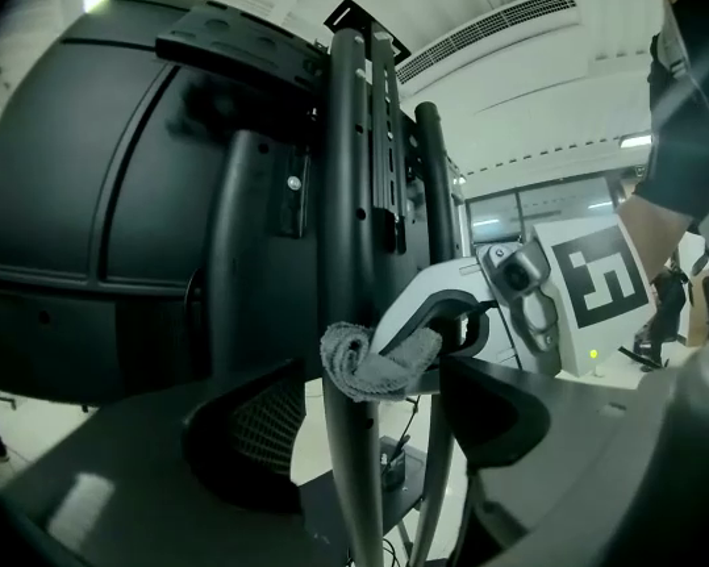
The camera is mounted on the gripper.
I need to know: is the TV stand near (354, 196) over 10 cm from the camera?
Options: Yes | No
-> Yes
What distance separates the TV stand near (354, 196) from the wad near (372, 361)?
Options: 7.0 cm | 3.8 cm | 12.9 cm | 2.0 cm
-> 12.9 cm
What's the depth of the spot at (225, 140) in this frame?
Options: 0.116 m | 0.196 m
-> 0.196 m
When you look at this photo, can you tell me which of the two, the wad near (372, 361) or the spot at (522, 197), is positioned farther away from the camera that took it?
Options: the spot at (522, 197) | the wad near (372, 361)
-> the spot at (522, 197)
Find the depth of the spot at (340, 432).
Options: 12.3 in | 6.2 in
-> 6.2 in
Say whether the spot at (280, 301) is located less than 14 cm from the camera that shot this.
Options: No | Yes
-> No
